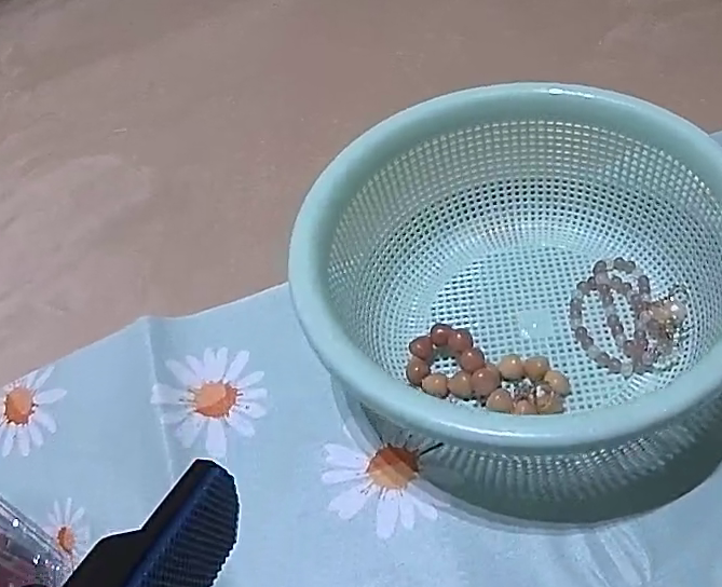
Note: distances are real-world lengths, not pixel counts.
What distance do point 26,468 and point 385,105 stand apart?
34.0cm

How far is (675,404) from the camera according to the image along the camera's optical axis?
20.0 cm

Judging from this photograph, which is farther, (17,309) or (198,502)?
(17,309)

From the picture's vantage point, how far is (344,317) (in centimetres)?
29.1

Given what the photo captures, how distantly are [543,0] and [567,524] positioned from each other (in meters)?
0.478

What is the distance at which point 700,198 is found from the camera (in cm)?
28.6

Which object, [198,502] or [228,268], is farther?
[228,268]

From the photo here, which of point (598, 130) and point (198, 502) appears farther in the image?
point (598, 130)

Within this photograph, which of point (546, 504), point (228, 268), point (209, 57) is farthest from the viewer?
point (209, 57)

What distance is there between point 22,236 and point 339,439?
1.033 feet

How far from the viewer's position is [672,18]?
498 mm

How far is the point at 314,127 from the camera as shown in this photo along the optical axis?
0.470 m

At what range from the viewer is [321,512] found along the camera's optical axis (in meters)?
0.279

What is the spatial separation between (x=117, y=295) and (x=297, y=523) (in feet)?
0.632

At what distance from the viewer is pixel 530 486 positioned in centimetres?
27.0

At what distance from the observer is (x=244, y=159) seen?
1.507 ft

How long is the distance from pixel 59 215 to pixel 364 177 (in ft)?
0.896

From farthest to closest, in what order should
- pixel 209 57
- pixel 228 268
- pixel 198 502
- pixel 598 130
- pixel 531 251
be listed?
1. pixel 209 57
2. pixel 228 268
3. pixel 531 251
4. pixel 598 130
5. pixel 198 502

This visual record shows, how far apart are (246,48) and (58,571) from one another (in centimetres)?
47.0

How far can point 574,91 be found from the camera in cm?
32.1

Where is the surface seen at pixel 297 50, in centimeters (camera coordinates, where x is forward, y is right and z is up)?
(56.0, -6.2, 21.2)

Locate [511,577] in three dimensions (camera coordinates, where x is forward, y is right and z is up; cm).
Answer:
(24.6, 5.6, -11.5)

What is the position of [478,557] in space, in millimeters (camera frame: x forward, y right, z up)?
(255, 45, -108)
